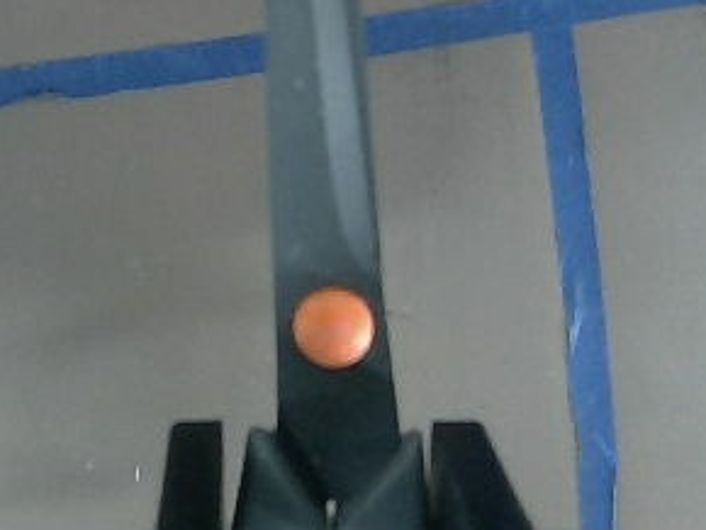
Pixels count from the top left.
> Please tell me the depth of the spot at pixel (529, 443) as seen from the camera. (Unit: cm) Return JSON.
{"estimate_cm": 31.5}
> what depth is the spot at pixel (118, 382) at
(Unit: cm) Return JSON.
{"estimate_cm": 30.6}
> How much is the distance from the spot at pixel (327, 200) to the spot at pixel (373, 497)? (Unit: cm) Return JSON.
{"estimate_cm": 3.9}
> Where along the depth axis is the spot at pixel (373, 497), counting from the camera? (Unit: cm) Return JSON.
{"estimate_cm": 15.0}
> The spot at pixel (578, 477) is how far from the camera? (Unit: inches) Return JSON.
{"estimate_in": 12.5}
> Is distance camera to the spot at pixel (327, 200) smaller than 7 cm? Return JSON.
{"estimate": false}
